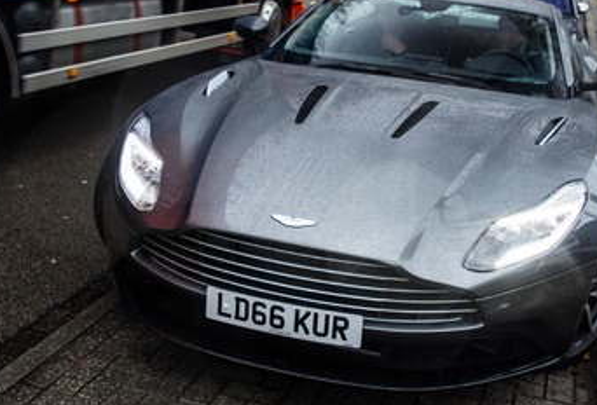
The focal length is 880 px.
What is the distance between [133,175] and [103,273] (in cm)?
94

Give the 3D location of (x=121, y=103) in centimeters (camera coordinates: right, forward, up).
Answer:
(-152, 763, 85)

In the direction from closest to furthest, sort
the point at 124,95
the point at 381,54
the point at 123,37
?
the point at 381,54
the point at 123,37
the point at 124,95

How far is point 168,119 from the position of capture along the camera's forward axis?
3.56m

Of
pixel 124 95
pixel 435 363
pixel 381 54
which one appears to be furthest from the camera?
pixel 124 95

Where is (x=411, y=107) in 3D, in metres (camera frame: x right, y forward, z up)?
(0.47, 3.69, 0.40)

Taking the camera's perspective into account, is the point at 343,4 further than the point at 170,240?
Yes

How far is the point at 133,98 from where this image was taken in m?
7.85

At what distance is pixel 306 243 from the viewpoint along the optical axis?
9.32ft

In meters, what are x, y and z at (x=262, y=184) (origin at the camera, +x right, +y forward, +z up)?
(-0.12, 3.09, 0.06)

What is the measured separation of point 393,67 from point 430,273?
172cm

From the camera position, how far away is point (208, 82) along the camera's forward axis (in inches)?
155

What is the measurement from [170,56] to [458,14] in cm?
345

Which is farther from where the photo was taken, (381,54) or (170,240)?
(381,54)

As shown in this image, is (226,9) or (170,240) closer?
(170,240)

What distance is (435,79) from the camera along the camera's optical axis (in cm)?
417

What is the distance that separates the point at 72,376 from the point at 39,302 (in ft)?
2.20

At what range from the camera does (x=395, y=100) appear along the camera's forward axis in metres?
3.76

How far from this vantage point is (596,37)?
1734cm

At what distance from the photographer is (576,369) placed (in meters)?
3.61

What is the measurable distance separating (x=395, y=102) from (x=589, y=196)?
38.2 inches

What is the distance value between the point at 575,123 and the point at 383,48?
44.4 inches

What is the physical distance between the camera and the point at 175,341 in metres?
3.05
